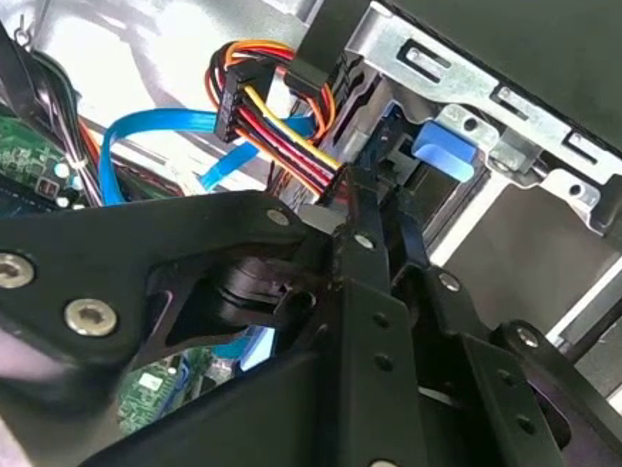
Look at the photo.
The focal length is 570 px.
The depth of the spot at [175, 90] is 306 mm.
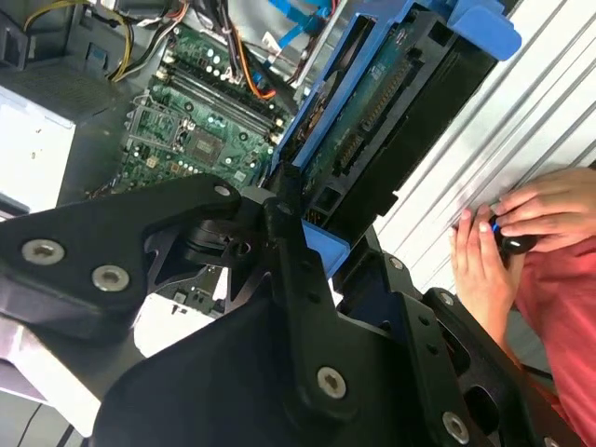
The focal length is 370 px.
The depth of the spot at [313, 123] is 171 mm.
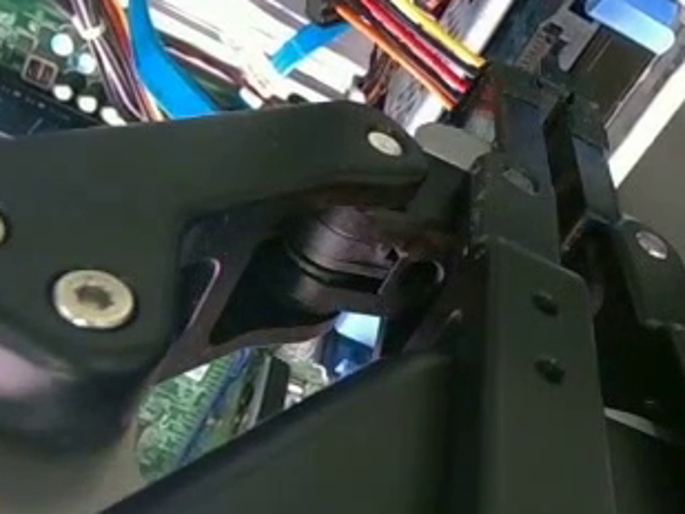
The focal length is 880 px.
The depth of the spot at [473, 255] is 103 mm.
